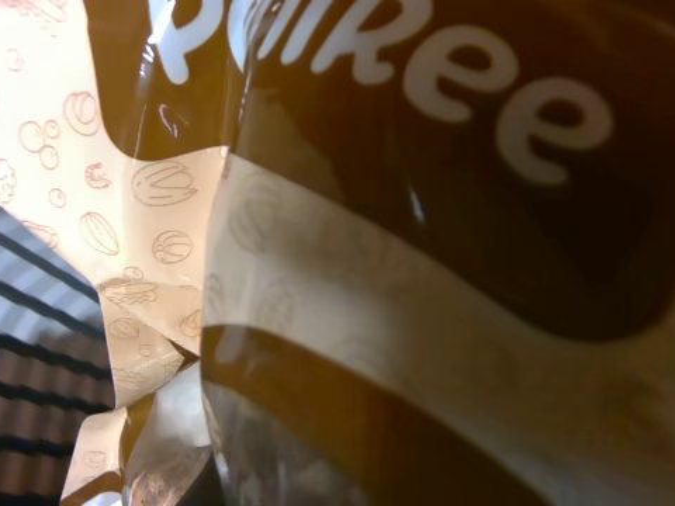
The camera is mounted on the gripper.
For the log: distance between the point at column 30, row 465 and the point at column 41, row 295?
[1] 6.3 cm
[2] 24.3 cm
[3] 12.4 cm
3
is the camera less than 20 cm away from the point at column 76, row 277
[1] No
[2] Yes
1
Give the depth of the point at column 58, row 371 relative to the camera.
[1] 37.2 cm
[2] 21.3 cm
1
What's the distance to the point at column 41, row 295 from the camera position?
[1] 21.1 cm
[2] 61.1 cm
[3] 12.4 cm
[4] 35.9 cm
4
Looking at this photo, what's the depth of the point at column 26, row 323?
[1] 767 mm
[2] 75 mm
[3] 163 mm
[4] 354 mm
4
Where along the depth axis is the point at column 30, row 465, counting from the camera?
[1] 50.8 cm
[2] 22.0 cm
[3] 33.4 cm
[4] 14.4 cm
3
